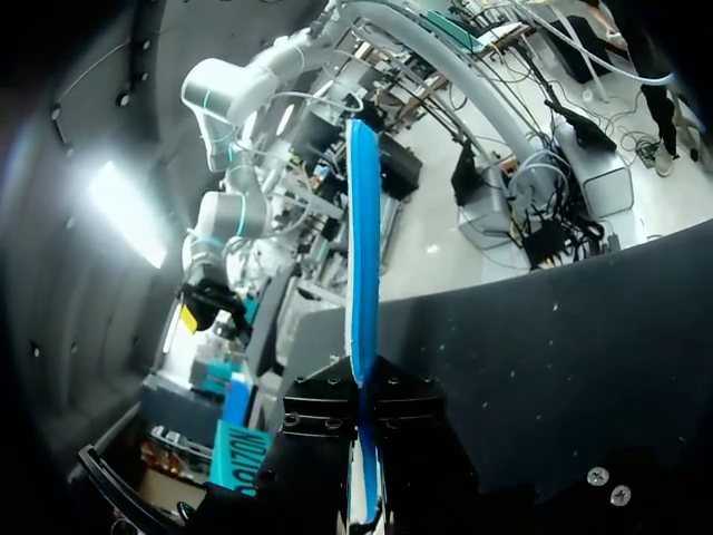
The Euclidean distance from the insole located at [361, 258] to the surface at [302, 77] measures 19 feet.
The Euclidean distance from the surface at [365, 153] to the surface at [205, 392] measures 7 feet.
The Euclidean distance from the surface at [176, 229] to the surface at [314, 130] measures 11 feet.
The Euclidean distance from the surface at [203, 402] to the surface at [368, 144] measures 6 feet.
When the surface at [314, 130] and the surface at [365, 153] are compared by distance to the camera, the closer is the surface at [365, 153].
